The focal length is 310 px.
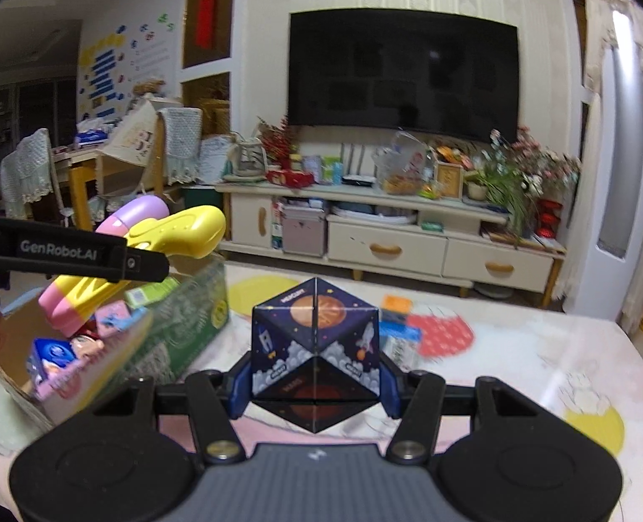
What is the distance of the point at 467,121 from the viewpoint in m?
1.251

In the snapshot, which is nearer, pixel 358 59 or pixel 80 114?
pixel 358 59

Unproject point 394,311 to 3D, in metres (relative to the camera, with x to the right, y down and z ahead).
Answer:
(0.081, 0.055, 0.339)

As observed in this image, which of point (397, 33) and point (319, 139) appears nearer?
point (397, 33)

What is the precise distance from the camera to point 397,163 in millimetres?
1243

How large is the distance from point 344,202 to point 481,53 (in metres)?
1.024

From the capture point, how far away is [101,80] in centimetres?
174.8

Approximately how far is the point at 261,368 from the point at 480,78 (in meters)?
1.580

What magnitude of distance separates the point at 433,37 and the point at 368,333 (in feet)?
5.231

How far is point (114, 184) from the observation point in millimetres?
1421

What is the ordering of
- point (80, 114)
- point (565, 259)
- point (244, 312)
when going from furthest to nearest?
point (80, 114) > point (565, 259) > point (244, 312)

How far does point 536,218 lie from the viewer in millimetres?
1249

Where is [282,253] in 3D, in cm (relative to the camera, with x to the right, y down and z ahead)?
(-18.5, -3.7, 147.6)

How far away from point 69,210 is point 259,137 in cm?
111.0

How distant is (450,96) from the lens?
1.234 meters

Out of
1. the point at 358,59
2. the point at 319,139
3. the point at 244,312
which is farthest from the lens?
the point at 319,139

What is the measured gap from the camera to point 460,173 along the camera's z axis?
1.265 m

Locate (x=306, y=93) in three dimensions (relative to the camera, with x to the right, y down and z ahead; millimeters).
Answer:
(-74, -857, 1429)

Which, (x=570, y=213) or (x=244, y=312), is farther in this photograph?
(x=570, y=213)

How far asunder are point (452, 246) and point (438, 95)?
724 millimetres

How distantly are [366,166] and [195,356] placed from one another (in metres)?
1.392

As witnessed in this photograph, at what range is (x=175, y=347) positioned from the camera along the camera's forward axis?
11.26 inches

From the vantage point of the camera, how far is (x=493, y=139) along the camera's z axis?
1.193 metres
